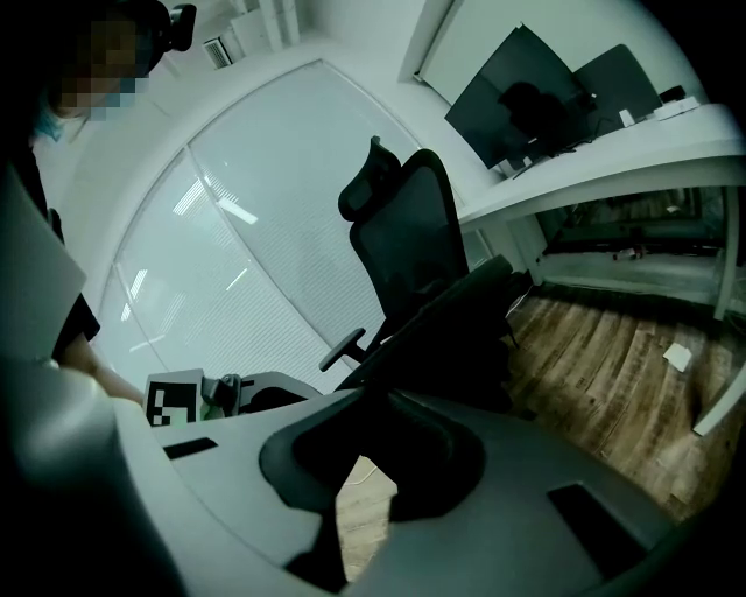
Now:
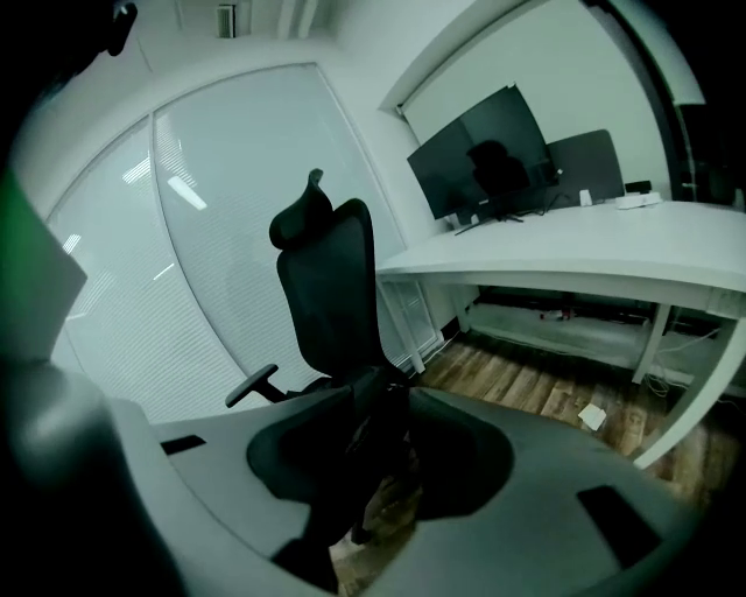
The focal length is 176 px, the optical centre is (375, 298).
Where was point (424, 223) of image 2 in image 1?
[477, 178]
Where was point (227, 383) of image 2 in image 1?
[318, 355]
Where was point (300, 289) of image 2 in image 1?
[377, 254]
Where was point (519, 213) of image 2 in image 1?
[569, 146]
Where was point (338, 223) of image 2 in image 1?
[408, 177]
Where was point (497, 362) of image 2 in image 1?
[576, 310]
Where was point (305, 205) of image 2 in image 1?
[370, 172]
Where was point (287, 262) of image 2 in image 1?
[359, 234]
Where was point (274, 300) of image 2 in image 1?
[350, 274]
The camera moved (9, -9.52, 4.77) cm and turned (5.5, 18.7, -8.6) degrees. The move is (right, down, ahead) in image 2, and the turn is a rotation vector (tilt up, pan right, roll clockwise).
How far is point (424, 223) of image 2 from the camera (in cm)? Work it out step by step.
In image 1: (477, 178)
Lens distortion: too large to triangulate
Depth by eye: about 116.1 cm
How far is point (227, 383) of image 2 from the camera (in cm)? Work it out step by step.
In image 1: (318, 355)
Lens distortion: too large to triangulate
Depth by eye: about 73.0 cm
